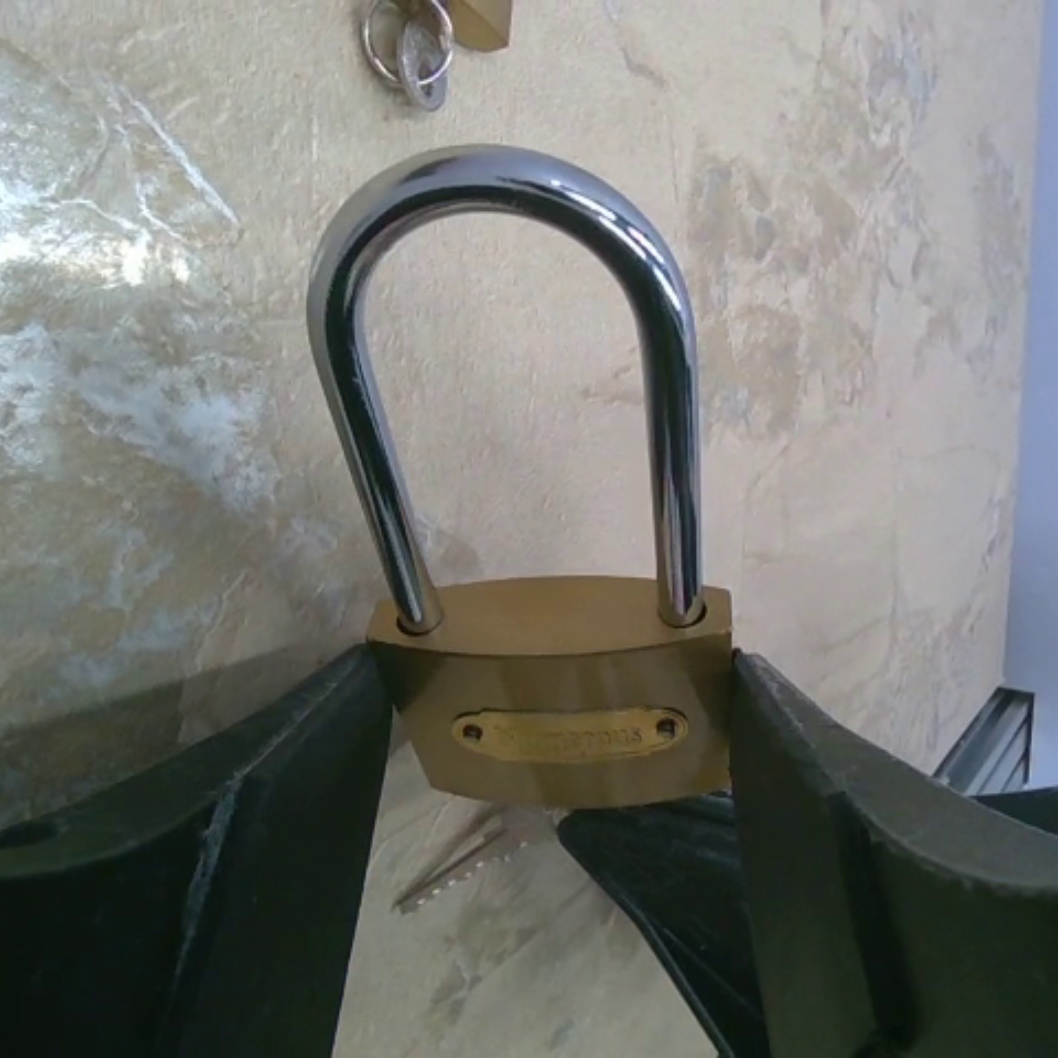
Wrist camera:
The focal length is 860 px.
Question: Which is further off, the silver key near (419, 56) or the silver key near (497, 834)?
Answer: The silver key near (497, 834).

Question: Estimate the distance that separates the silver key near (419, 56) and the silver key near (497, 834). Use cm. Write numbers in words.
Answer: Sixteen centimetres.

